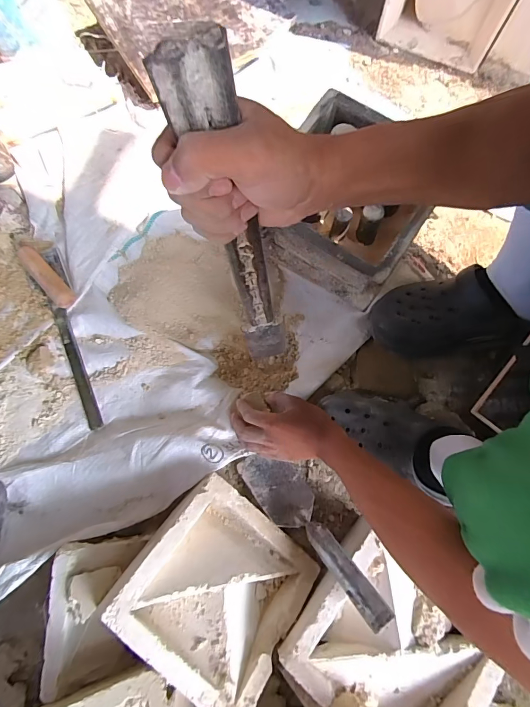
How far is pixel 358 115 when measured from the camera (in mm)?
563

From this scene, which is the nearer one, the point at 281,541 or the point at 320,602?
the point at 320,602

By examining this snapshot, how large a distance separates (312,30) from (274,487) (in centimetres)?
85.2

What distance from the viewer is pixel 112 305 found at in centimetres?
61.4

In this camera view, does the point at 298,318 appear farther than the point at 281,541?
Yes

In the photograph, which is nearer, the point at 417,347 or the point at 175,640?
the point at 175,640

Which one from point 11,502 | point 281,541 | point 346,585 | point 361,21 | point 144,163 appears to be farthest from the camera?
point 361,21

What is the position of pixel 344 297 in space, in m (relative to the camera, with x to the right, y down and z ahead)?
(0.133, -0.094, 0.617)

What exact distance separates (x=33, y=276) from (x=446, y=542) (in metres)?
0.669

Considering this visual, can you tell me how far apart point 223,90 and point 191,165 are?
0.036 m

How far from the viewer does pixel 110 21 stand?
634 millimetres

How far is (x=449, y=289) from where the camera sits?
54.8 cm

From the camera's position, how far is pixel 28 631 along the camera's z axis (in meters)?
0.537

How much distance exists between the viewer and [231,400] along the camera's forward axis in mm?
574

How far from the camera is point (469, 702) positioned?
0.401 metres

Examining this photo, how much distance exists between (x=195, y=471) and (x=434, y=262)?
1.736ft

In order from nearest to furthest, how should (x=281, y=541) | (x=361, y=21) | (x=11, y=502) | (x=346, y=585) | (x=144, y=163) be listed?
(x=346, y=585)
(x=281, y=541)
(x=11, y=502)
(x=144, y=163)
(x=361, y=21)

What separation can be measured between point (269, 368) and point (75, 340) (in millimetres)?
326

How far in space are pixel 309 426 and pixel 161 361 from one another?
0.269m

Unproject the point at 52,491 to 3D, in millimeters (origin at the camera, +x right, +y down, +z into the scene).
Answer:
(-320, 208, 554)

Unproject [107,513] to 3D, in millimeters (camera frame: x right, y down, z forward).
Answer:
(-236, 240, 550)

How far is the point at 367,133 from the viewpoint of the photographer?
23.5 centimetres

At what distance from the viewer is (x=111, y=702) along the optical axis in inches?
15.57
